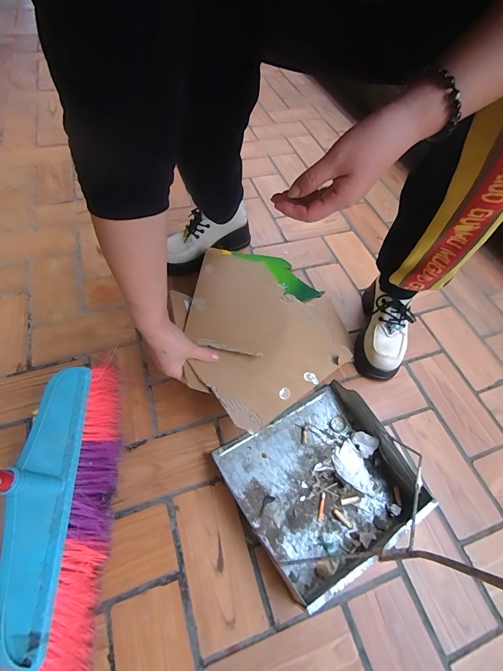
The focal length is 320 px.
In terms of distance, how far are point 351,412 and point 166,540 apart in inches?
14.70

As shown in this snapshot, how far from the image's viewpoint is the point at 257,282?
0.686 meters

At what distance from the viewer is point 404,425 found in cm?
58.9

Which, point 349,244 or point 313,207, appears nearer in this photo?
point 313,207

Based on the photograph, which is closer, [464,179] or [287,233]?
[464,179]

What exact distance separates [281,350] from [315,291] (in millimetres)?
234

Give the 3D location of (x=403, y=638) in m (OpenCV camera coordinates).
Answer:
(0.200, 0.398, 0.417)

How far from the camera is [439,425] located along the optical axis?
590 millimetres

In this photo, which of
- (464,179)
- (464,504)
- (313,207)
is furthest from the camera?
(464,504)

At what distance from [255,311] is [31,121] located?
3.347 ft

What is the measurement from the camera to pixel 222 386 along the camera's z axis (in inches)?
19.22

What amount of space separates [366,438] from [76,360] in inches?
21.78

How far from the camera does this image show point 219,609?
1.397ft

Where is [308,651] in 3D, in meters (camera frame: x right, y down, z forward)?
(0.072, 0.400, 0.402)

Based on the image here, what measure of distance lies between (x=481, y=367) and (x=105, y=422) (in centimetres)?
72.4

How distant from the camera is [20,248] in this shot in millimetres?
753

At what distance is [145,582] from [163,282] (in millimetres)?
411

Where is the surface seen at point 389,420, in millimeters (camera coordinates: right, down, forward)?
(258, 159, 594)

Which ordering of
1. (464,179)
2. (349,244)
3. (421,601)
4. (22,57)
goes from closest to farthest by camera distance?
(464,179), (421,601), (349,244), (22,57)

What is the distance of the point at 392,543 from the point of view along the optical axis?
419 millimetres

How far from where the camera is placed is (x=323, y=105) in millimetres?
1143

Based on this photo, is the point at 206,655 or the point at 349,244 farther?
the point at 349,244

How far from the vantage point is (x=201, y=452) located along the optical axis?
21.32 inches
